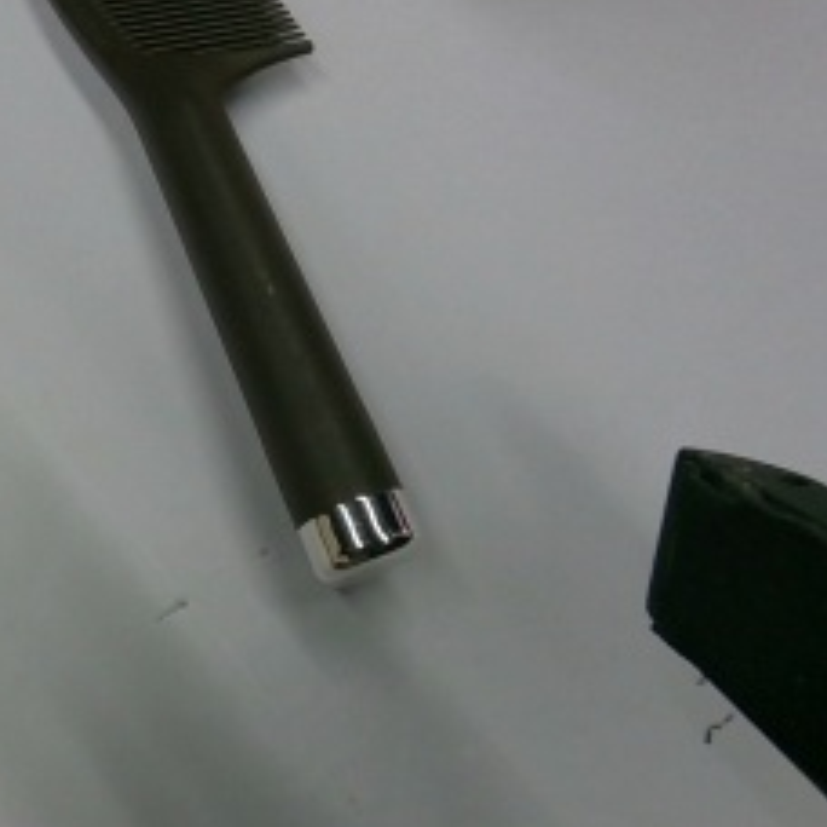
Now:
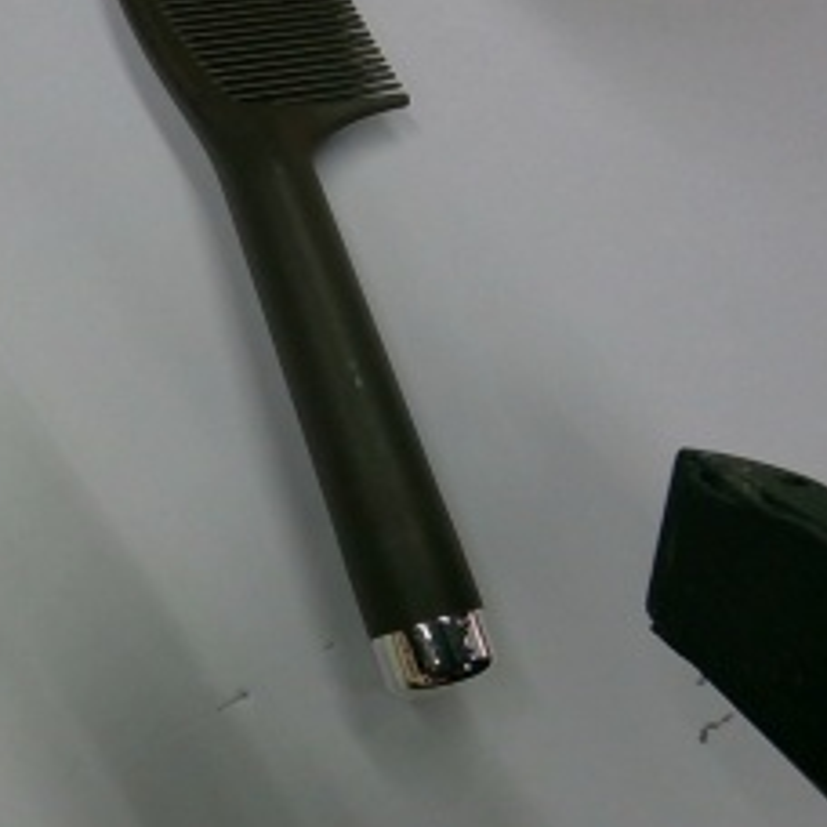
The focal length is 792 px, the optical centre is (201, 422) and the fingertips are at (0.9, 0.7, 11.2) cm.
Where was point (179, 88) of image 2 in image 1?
[95, 48]
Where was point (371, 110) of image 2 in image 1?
[280, 56]
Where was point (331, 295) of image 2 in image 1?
[244, 218]
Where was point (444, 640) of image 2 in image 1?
[364, 518]
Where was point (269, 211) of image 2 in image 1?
[182, 148]
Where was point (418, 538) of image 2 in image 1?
[335, 427]
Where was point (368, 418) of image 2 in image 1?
[281, 322]
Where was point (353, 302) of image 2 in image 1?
[264, 222]
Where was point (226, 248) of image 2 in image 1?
[149, 199]
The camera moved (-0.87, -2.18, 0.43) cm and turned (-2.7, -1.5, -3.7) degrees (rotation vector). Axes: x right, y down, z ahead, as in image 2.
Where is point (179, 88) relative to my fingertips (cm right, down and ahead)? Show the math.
In image 1: (95, 48)
Lens distortion: small
Without the rotation = (95, 48) rotated by (2.7, 1.5, 3.7) degrees = (140, -3)
Disparity in y = -3 - 88 = -91 px
Pixels from centre = -3 - 422 = -425 px
Depth = (focal length · move down - pixels from centre · move ahead) / disparity = (792 · (-2.18) - (-425) · 0.43) / (-91) = (-1726.56 - (-182.75)) / (-91) = -1543.81 / (-91) = 17.0 cm
Right of the camera = (x - centre x) · depth / focal length = (179 - 201) · 17.0 / 792 = -0.5 cm
Down from the camera = (y - centre y) · depth / focal length = (88 - 422) · 17.0 / 792 = -7.2 cm
From the fingertips = (right, down, depth) - fingertips = (-0.5, -7.2, 17.0) - (0.9, 0.7, 11.2) = (-1.4, -7.9, 5.8) cm
Is that point where the fingertips would close? no
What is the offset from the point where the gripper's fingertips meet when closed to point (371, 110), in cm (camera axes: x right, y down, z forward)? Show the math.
In image 1: (280, 56)
Lens distortion: small
Without the rotation = (280, 56) rotated by (2.7, 1.5, 3.7) degrees = (328, 15)
Disparity in y = 15 - 110 = -95 px
Pixels from centre = 15 - 422 = -407 px
Depth = (focal length · move down - pixels from centre · move ahead) / disparity = (792 · (-2.18) - (-407) · 0.43) / (-95) = (-1726.56 - (-175.01)) / (-95) = -1551.55 / (-95) = 16.3 cm
Right of the camera = (x - centre x) · depth / focal length = (371 - 201) · 16.3 / 792 = 3.5 cm
Down from the camera = (y - centre y) · depth / focal length = (110 - 422) · 16.3 / 792 = -6.4 cm
From the fingertips = (right, down, depth) - fingertips = (3.5, -6.4, 16.3) - (0.9, 0.7, 11.2) = (2.6, -7.1, 5.1) cm
Is that point where the fingertips would close? no
